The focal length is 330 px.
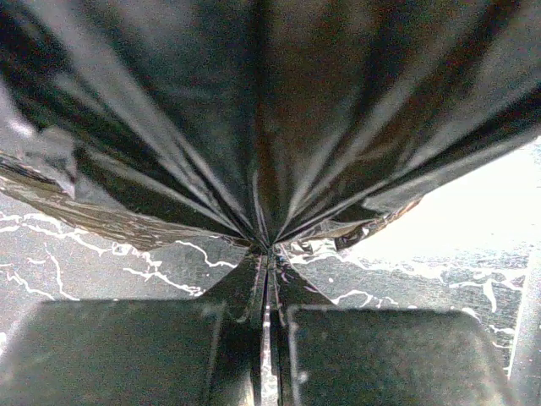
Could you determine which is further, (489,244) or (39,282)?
(39,282)

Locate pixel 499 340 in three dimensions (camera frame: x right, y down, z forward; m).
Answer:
(0.177, 0.105, 0.254)

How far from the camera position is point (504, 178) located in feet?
0.86

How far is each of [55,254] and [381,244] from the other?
284 millimetres

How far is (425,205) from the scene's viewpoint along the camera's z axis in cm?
26.6

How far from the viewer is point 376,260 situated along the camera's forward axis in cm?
26.6

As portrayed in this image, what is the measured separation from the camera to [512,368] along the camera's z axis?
252 mm

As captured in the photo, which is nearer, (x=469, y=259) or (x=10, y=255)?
(x=469, y=259)

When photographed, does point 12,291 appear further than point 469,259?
Yes

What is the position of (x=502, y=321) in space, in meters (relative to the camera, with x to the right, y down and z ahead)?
(0.180, 0.090, 0.255)

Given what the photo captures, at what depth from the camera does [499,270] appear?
0.26 meters

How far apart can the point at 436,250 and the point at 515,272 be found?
62 millimetres

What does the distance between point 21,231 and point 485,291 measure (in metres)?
0.40

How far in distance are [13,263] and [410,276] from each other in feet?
1.14

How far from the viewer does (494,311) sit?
25.6 centimetres

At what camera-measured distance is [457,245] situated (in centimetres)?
26.1

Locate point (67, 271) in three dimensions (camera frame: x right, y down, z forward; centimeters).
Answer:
(-18.1, 5.8, 28.9)

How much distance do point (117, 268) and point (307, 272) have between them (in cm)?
16.4

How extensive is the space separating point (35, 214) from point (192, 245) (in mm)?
150

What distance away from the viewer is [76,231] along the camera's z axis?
11.39 inches

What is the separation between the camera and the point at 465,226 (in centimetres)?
26.2
